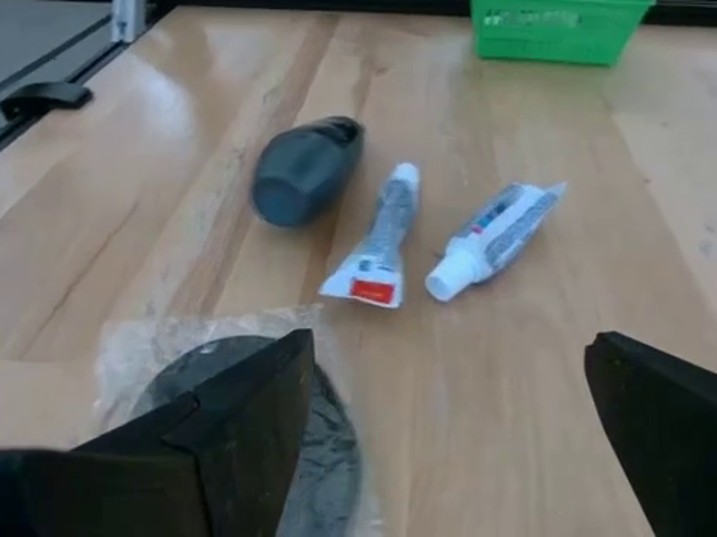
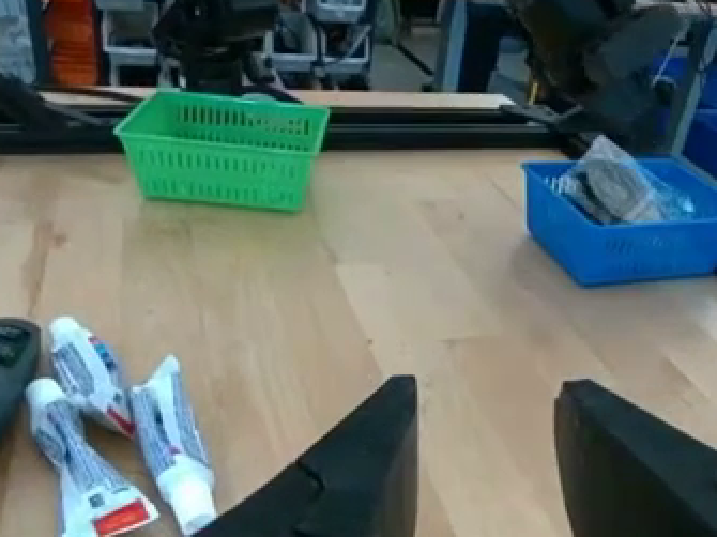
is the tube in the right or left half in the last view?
left

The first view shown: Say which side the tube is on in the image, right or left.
right

